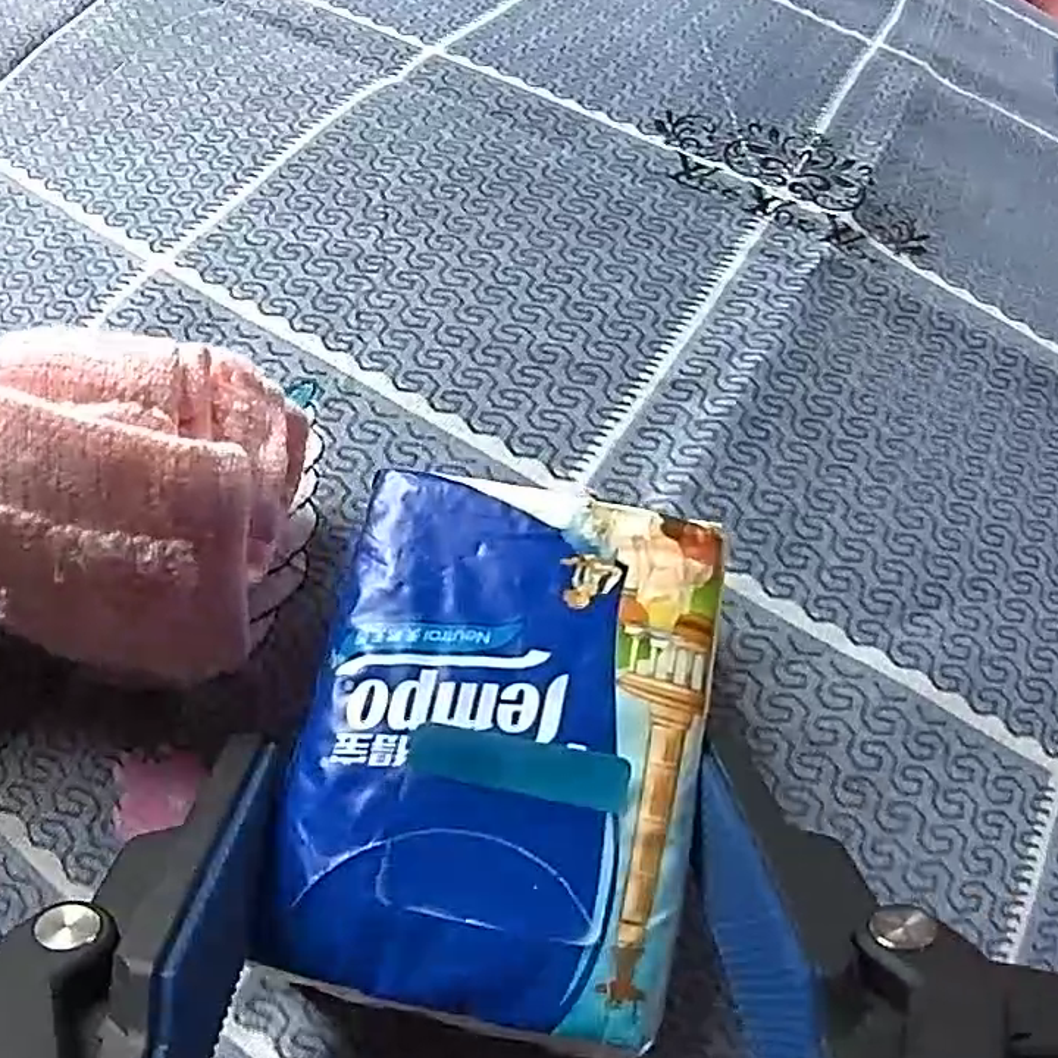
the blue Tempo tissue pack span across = 0.049 metres
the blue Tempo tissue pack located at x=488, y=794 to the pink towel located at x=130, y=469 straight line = 0.065 metres
